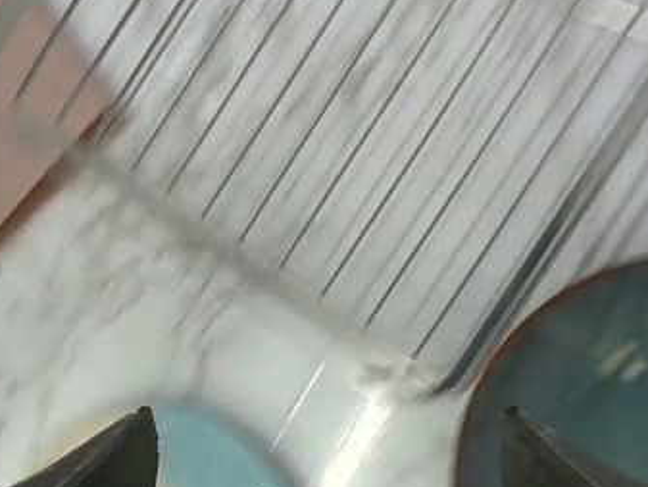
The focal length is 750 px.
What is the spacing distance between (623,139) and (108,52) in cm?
34.0

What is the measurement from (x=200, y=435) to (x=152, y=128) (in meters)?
0.202

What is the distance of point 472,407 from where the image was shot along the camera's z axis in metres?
0.339

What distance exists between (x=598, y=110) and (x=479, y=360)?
5.57 inches

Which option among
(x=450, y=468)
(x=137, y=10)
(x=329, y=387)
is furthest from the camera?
(x=137, y=10)

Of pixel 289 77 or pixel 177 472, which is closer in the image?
pixel 177 472

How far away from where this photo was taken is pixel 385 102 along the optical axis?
43.6cm

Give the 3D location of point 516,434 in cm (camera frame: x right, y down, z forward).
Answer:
(3.6, 3.6, 13.7)

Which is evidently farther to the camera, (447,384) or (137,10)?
(137,10)

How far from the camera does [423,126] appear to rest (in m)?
0.422

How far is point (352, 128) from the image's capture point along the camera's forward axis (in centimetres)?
43.8

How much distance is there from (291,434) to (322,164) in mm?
153

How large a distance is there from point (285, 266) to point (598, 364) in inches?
6.96

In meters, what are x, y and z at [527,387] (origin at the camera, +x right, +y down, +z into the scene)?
(0.096, 0.068, 0.345)

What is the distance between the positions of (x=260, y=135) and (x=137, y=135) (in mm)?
89

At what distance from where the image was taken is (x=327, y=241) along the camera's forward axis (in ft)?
1.383

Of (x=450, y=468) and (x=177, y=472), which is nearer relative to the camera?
(x=450, y=468)

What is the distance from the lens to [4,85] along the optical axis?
52.6cm

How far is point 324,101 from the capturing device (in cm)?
45.1

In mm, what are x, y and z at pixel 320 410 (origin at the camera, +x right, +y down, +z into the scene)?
(-2, 89, 391)

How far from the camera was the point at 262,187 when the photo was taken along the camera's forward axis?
17.66 inches

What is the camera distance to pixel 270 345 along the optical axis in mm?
414

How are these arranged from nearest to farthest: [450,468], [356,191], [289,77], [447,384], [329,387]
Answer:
1. [450,468]
2. [447,384]
3. [329,387]
4. [356,191]
5. [289,77]
